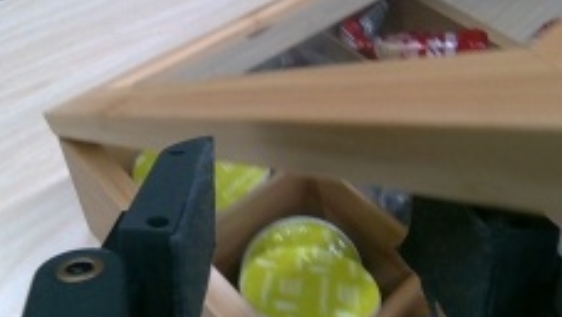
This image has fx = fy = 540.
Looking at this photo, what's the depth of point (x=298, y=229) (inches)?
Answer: Depth: 9.1 inches.
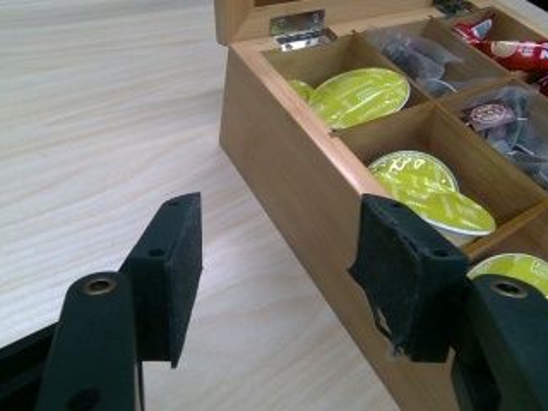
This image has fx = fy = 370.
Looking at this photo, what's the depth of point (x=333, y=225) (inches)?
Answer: Depth: 6.7 inches.
